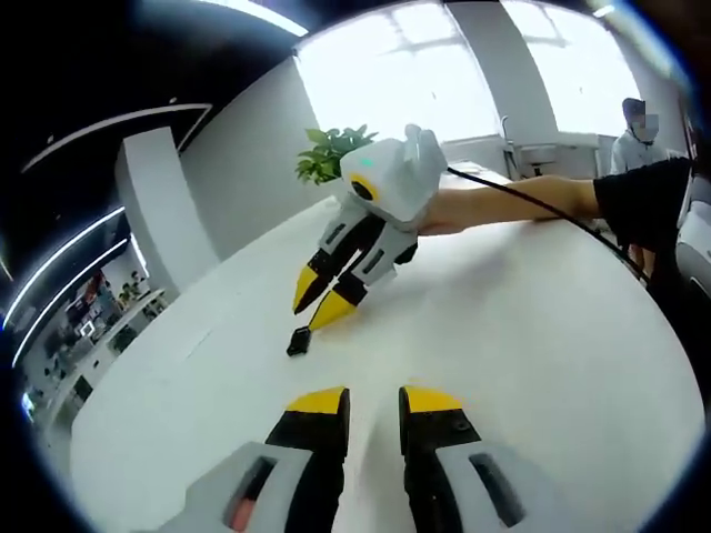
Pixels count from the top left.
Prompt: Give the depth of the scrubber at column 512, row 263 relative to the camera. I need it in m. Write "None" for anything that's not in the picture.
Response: None

